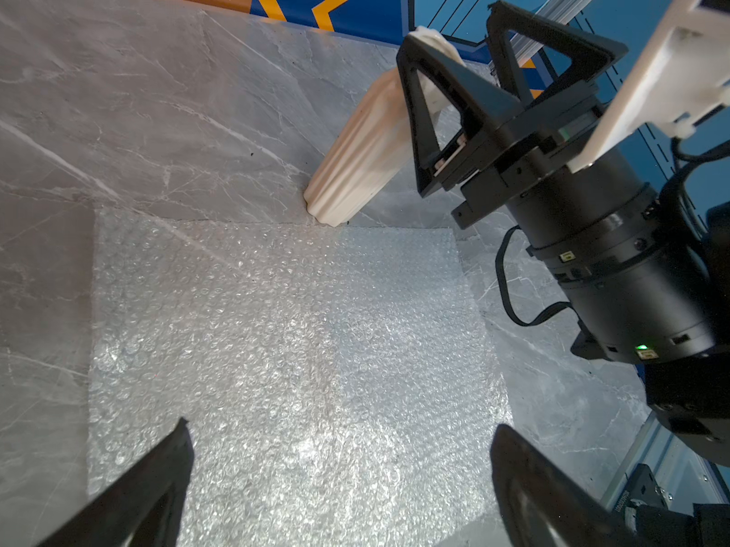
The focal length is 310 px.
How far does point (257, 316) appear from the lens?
26.6 centimetres

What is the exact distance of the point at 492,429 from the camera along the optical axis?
36.5 centimetres

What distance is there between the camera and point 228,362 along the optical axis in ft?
0.798

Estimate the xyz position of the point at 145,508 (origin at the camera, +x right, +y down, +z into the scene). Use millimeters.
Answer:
(-52, 52, 70)

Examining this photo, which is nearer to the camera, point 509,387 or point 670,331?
point 670,331

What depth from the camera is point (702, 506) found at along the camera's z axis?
0.407m

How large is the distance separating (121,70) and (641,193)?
1.328 ft

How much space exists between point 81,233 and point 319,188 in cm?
19.4

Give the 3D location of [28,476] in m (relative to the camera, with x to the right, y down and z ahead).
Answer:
(-0.199, 0.113, 0.171)

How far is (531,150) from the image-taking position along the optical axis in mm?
154

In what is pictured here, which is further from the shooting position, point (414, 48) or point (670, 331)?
point (414, 48)

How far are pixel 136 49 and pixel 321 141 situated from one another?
19.6 cm

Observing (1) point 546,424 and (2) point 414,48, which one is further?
(1) point 546,424

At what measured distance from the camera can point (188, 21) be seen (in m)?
0.318

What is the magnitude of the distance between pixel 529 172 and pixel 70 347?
0.299 meters

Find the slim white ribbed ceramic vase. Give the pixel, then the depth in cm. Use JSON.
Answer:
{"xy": [357, 160], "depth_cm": 26.4}

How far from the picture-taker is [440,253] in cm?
41.0

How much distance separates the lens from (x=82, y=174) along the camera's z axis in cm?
22.8
